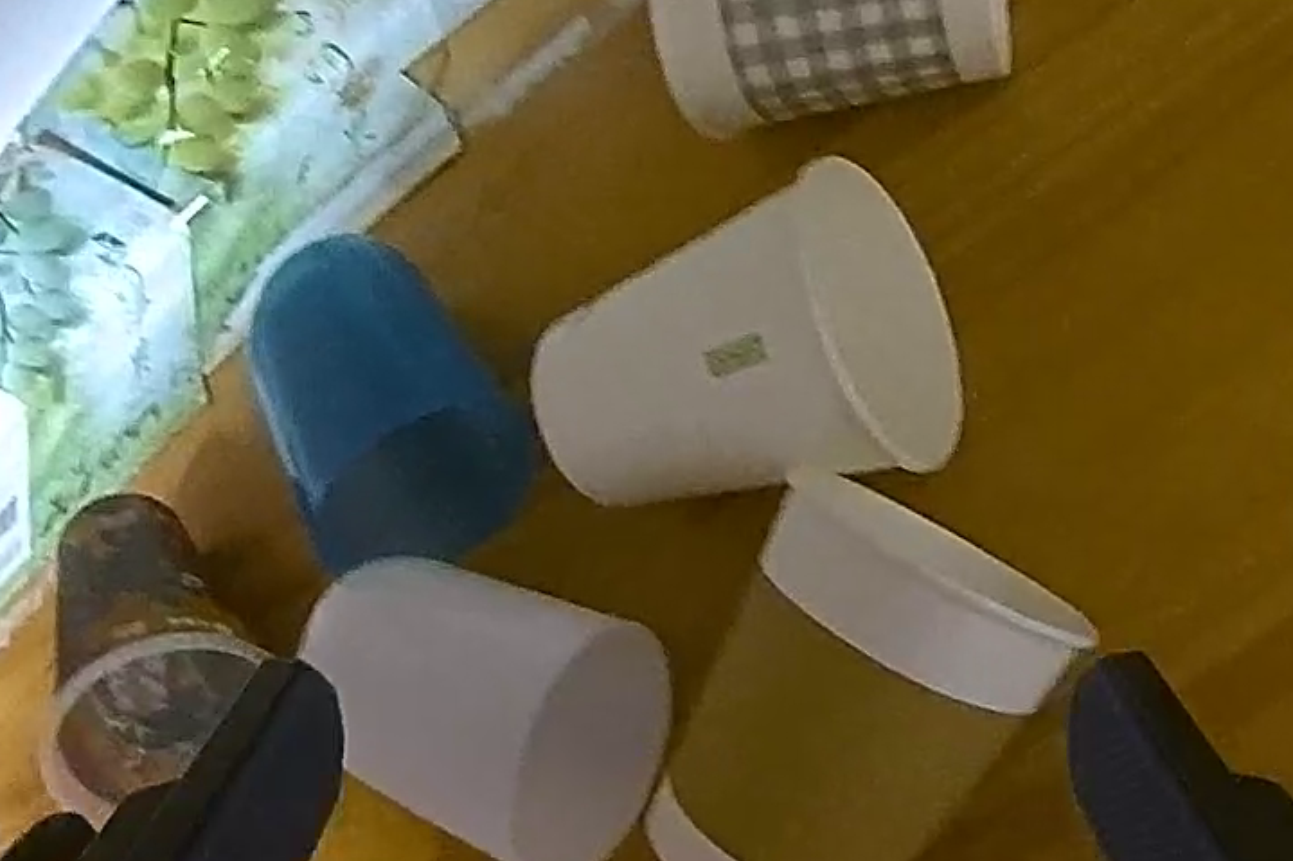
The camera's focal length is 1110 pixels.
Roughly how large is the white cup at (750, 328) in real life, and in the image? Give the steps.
Actual size ≈ 10.2 cm
Edge pixels: (535, 353), (943, 307)
Apparent size = √((943 − 535)² + (353 − 307)²) = 411 px
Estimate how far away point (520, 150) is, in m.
0.391
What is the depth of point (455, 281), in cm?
38.3
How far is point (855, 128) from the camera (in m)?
0.320
